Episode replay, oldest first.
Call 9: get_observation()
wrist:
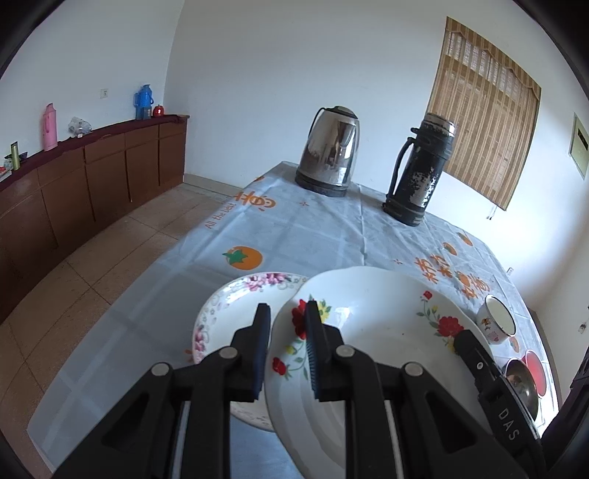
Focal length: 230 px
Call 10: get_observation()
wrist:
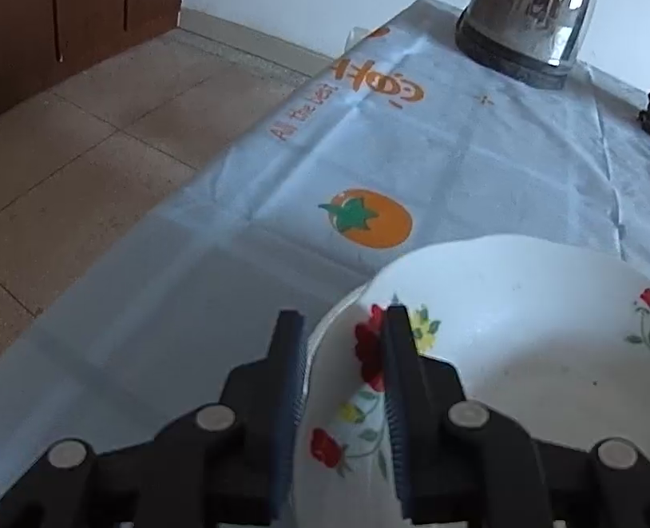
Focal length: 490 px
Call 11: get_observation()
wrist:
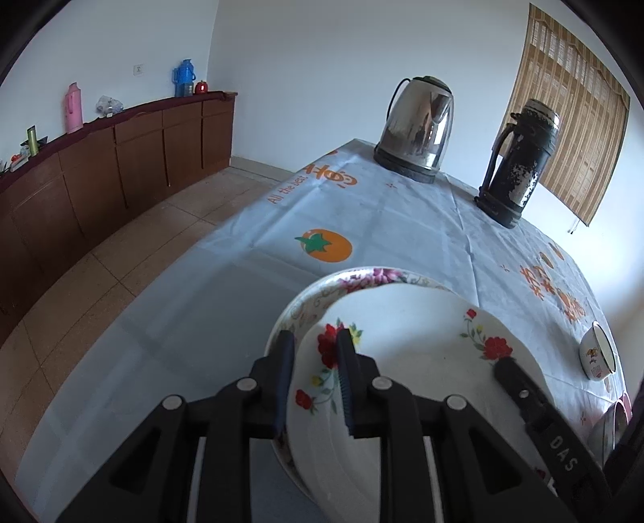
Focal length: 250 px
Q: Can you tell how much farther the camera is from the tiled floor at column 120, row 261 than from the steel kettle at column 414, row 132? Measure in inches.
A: About 29 in further away.
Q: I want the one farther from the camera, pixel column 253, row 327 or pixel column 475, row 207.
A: It would be pixel column 475, row 207.
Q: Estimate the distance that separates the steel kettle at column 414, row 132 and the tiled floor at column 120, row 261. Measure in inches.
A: Close to 63 in.
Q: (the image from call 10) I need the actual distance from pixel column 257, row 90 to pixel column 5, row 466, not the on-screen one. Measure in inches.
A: Somewhere around 79 in.
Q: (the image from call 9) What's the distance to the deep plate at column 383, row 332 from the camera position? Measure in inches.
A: About 6 in from the camera.
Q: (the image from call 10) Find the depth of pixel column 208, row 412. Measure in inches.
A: The depth is 3 in.
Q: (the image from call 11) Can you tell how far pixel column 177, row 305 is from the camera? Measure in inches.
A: Estimated at 7 in.
